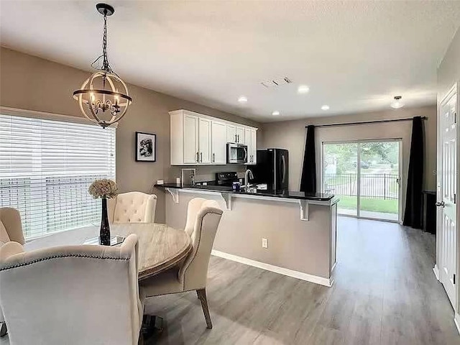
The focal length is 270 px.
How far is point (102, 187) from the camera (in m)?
1.956
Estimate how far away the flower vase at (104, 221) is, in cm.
199.2
